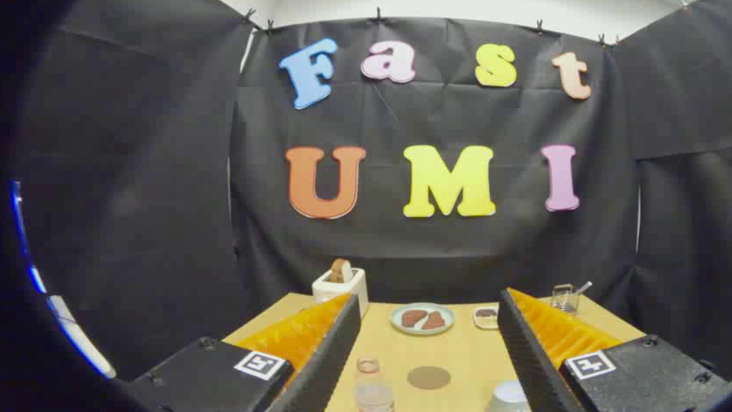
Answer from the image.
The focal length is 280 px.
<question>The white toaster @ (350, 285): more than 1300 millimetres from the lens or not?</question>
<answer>nope</answer>
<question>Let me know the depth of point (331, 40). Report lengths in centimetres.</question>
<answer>approx. 105.8 centimetres</answer>
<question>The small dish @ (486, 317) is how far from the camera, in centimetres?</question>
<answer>approx. 78.6 centimetres</answer>
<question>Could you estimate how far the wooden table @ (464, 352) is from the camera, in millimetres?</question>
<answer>approx. 615 millimetres</answer>
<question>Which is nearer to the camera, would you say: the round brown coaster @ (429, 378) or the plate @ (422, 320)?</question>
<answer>the round brown coaster</answer>
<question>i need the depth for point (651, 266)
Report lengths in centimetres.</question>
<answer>approx. 69.0 centimetres</answer>
